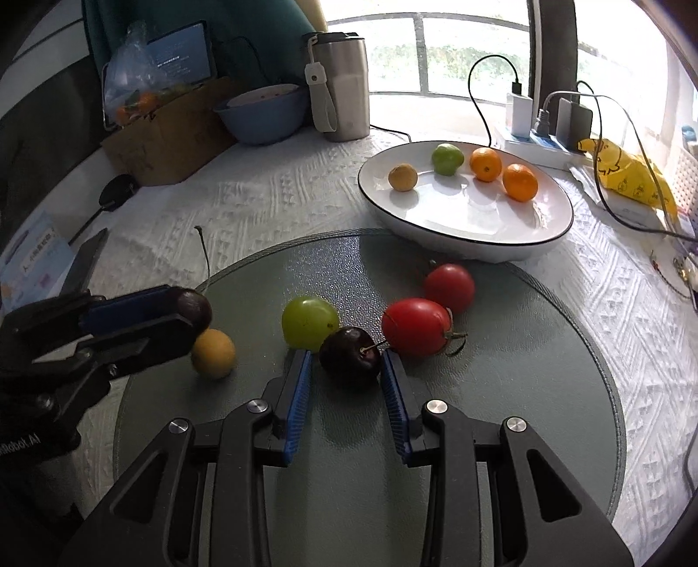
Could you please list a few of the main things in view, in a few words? Small fruits, plate, bowl, tumbler, cables, robot grippers
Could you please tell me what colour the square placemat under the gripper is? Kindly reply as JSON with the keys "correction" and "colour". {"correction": "The placemat is round, not square.", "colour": "dark grey-green"}
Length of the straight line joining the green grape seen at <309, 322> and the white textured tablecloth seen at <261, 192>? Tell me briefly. Looks like 20.1 cm.
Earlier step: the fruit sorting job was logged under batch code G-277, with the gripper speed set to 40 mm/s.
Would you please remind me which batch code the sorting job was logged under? The sorting job was logged under batch code G-277.
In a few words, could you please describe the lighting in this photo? Bright window backlight, dimmer foreground
